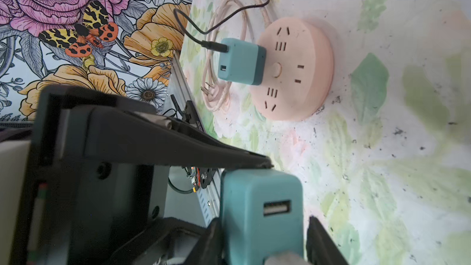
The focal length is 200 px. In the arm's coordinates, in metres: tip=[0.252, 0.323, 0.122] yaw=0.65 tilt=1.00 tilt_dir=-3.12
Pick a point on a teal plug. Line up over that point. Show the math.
Teal plug: pixel (241, 63)
Spot straight below the gripper: (266, 225)
Offset right in the picture: about -0.100 m
Offset up in the picture: about 0.103 m
Picture right, in the arm's axes = (cos(yaw), sin(yaw)) = (cos(0.65), sin(0.65)) = (0.796, 0.605)
Picture up, in the arm's axes = (-sin(yaw), cos(yaw)) = (-0.605, 0.796)
Move = offset right * picture right + offset up * picture up = -0.100 * (0.796, 0.605) + 0.103 * (-0.605, 0.796) = (-0.142, 0.021) m
Target = tip + move = (0.252, 0.323) + (-0.142, 0.021) = (0.110, 0.344) m
Length of the move = sqrt((-0.142)^2 + 0.021^2) = 0.144 m
Lined up before moving (within 0.02 m)? 0.144 >= 0.02, so no
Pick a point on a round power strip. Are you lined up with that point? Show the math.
Round power strip: pixel (291, 94)
Spot straight below the gripper: (266, 225)
Offset right in the picture: about -0.061 m (as if seen from straight overhead; perspective puts the point's pixel right of the landing spot)
Offset up in the picture: about 0.072 m
Picture right, in the arm's axes = (cos(yaw), sin(yaw)) = (cos(0.65), sin(0.65)) = (0.796, 0.605)
Picture up, in the arm's axes = (-sin(yaw), cos(yaw)) = (-0.605, 0.796)
Move = offset right * picture right + offset up * picture up = -0.061 * (0.796, 0.605) + 0.072 * (-0.605, 0.796) = (-0.092, 0.020) m
Target = tip + move = (0.252, 0.323) + (-0.092, 0.020) = (0.160, 0.343) m
Length of the move = sqrt((-0.092)^2 + 0.020^2) = 0.094 m
Lined up (within 0.02 m)? 0.094 >= 0.02, so no
